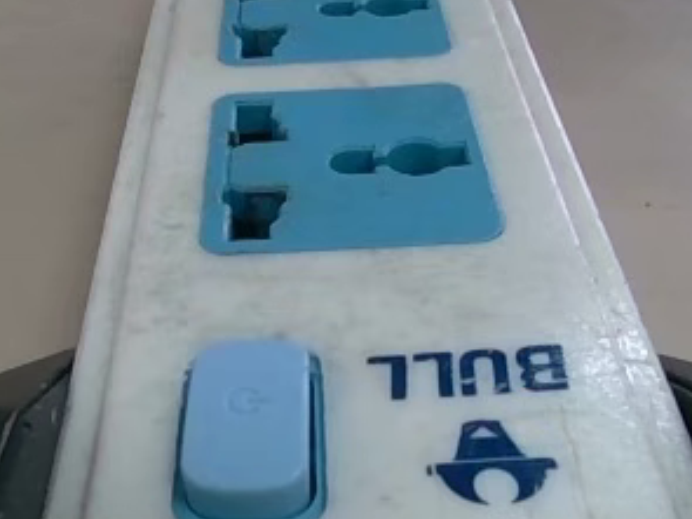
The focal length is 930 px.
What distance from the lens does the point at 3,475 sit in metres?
0.070

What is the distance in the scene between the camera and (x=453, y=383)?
0.274ft

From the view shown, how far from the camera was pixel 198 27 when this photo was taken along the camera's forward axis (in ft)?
0.460

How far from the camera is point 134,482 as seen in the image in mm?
75

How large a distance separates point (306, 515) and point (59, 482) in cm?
2.1

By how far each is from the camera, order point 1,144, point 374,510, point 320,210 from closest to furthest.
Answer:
point 374,510 → point 320,210 → point 1,144

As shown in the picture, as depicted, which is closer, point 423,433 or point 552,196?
point 423,433

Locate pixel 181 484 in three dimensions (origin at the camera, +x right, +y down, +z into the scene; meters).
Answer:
(-0.014, 0.019, 0.075)

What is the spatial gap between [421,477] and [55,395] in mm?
34

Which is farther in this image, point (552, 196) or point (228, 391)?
point (552, 196)

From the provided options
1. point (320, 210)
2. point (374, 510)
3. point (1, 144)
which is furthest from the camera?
point (1, 144)

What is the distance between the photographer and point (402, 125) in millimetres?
116

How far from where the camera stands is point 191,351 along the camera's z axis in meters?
0.087

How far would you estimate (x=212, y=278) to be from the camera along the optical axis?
0.313 feet

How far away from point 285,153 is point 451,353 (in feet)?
0.123

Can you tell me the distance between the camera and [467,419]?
0.081 m

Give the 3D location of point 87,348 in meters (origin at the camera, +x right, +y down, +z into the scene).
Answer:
(-0.025, 0.009, 0.089)

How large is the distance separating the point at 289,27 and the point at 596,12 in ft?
0.340

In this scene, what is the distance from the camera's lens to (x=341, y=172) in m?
0.114

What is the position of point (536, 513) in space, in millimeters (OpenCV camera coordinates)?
(15, 20, 74)

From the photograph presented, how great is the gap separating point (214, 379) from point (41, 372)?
0.019 meters

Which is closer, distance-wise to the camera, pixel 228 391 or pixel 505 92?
pixel 228 391
